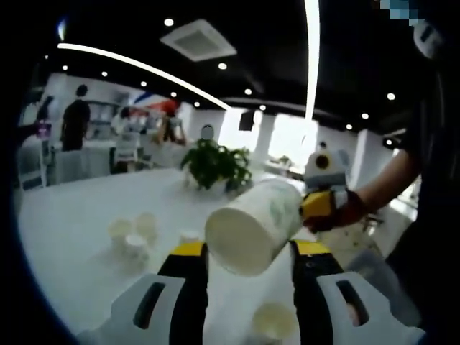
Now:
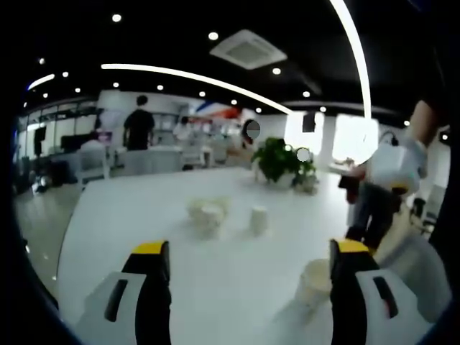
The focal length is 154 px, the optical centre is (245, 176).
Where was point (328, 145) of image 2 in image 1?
[265, 143]
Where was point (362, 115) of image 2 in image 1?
[303, 116]
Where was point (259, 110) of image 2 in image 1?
[197, 104]
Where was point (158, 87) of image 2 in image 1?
[102, 73]
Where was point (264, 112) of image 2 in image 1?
[202, 106]
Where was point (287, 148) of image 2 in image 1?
[221, 150]
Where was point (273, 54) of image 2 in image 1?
[223, 49]
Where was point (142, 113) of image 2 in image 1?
[81, 104]
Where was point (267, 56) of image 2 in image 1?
[217, 50]
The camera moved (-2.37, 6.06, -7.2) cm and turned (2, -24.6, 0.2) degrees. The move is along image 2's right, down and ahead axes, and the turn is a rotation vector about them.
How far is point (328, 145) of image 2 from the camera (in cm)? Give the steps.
Same point in image 1: (265, 143)
Lens distortion: too large to triangulate
Depth: about 487.5 cm
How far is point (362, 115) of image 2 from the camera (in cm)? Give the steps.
Same point in image 1: (303, 116)
Lens distortion: too large to triangulate
Depth: about 382.8 cm
